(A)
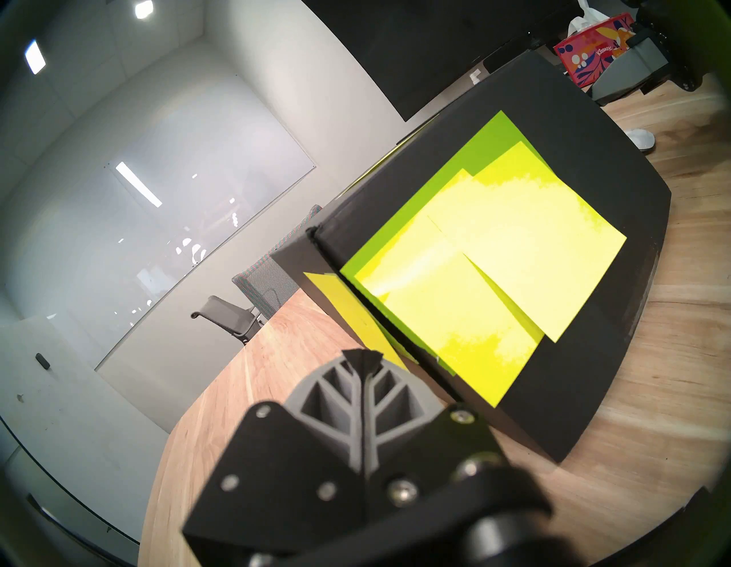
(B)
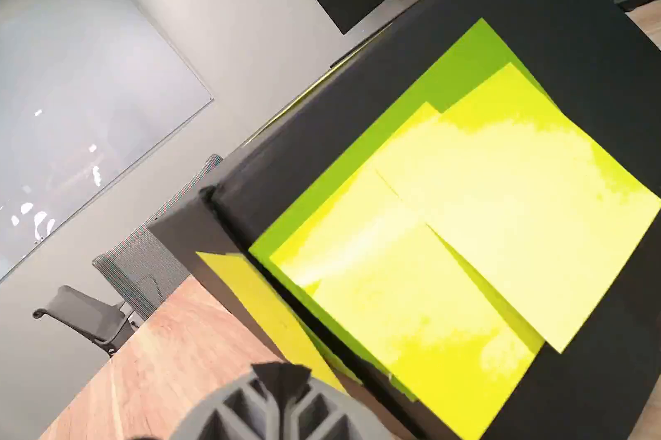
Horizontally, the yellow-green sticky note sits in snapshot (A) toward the right.
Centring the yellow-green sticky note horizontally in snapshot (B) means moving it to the left.
